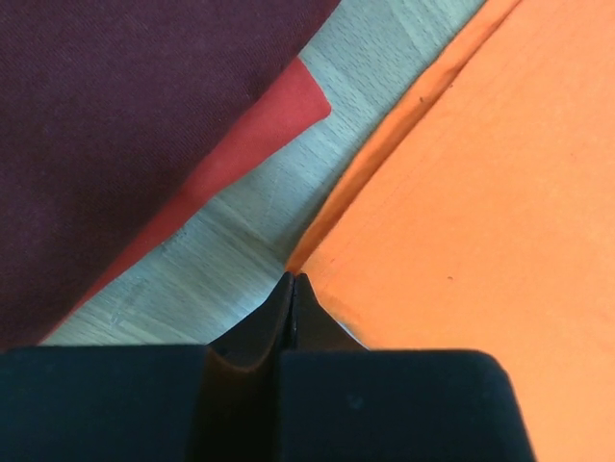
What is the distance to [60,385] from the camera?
32mm

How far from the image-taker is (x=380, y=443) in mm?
29

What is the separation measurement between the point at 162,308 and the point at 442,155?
141 millimetres

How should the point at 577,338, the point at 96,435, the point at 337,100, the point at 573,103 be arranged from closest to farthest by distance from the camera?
the point at 96,435, the point at 337,100, the point at 573,103, the point at 577,338

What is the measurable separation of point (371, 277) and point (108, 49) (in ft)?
0.434

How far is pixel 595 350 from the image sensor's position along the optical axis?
21.8 cm

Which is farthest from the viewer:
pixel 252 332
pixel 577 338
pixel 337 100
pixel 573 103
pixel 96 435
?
pixel 577 338

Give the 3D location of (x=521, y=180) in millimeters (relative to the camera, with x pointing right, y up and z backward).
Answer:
(104, 25, -181)

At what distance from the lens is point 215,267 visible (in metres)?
0.163

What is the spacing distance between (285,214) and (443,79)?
90 millimetres

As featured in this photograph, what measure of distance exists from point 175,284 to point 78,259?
5.8cm

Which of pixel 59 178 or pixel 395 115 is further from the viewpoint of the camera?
pixel 395 115

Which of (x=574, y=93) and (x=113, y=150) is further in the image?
(x=574, y=93)

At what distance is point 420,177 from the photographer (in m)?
0.169

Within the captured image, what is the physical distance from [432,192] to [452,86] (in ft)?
0.152

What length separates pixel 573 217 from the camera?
0.193m

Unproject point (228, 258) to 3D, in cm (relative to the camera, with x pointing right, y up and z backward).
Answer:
(-3.4, -1.2, -16.3)

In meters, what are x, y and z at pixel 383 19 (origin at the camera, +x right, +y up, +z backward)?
(0.031, 0.087, -0.154)

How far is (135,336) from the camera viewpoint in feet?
0.534

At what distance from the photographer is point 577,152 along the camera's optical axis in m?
0.185

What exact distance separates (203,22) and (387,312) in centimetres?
14.2

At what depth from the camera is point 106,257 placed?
112 millimetres
